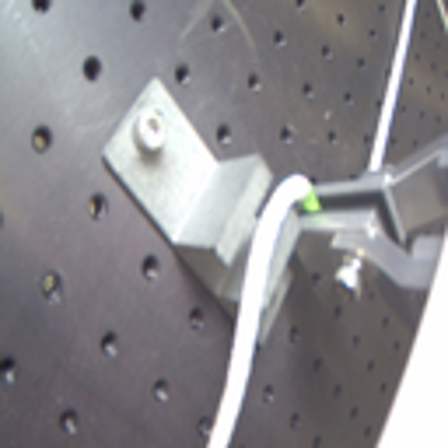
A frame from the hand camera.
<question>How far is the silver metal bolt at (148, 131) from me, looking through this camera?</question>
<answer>119 mm.</answer>
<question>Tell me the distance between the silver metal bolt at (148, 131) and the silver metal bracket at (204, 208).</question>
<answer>27 mm.</answer>
